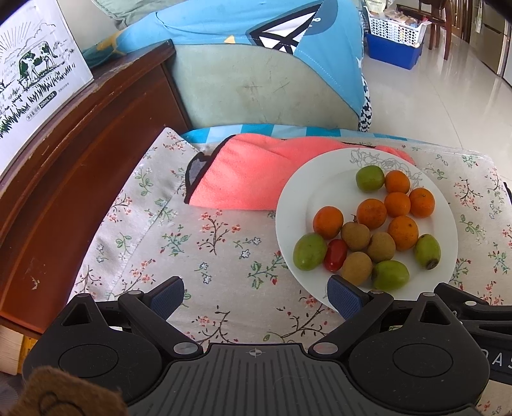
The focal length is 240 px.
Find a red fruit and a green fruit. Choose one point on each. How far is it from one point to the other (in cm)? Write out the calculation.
Red fruit: at (335, 257), depth ≈ 20.3 cm
Green fruit: at (310, 250), depth ≈ 19.7 cm
Offset in the image plane ≈ 2.6 cm
Depth offset = 20.3 − 19.7 = 0.6 cm
Total distance = √(offset in the image plane² + depth offset²) = √(2.6² + 0.6²) = 2.7 cm
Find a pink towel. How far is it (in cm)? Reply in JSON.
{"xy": [248, 171], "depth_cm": 28.3}
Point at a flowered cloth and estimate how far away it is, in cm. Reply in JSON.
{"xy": [242, 295], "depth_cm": 22.3}
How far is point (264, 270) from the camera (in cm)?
23.5
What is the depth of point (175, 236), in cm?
28.2
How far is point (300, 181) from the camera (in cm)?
26.3
